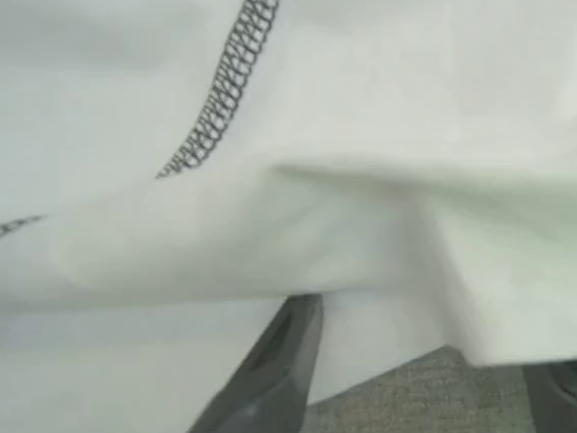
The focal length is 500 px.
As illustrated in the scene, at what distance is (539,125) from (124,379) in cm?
10.1

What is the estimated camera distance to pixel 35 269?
9.7cm

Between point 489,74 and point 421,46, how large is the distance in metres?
0.015

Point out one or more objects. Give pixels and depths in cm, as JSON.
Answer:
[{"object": "garment", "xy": [458, 99], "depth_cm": 9.9}]

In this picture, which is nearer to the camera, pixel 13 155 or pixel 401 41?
pixel 401 41

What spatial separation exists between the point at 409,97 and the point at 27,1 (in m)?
0.089

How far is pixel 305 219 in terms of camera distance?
0.094m

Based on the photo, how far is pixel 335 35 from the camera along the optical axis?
110mm

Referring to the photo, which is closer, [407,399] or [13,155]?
[407,399]

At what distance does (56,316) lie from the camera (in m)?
0.119

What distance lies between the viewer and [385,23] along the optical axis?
0.347ft

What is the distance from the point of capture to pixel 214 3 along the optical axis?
0.120 m

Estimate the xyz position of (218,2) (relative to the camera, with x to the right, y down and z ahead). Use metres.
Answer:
(-0.015, -0.047, 0.119)

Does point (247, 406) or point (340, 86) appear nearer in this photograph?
point (247, 406)

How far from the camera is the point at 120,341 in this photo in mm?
115

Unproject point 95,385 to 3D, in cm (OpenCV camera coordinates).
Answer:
(-4.0, 3.6, 11.4)

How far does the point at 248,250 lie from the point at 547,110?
0.211ft

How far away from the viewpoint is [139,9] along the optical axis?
0.401 feet
